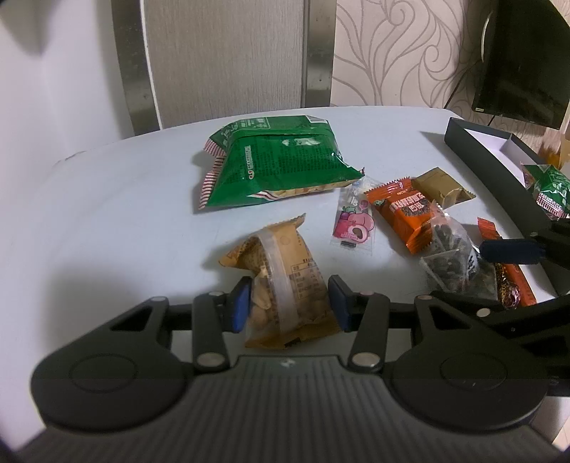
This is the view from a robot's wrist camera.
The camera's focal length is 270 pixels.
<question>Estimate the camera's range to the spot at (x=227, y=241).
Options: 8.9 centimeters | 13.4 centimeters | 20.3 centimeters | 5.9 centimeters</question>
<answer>20.3 centimeters</answer>
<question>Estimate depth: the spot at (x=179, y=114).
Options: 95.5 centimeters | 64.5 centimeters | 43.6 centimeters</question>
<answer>43.6 centimeters</answer>
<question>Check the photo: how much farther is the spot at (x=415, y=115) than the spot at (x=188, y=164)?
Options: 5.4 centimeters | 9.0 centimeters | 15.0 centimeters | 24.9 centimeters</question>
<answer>15.0 centimeters</answer>
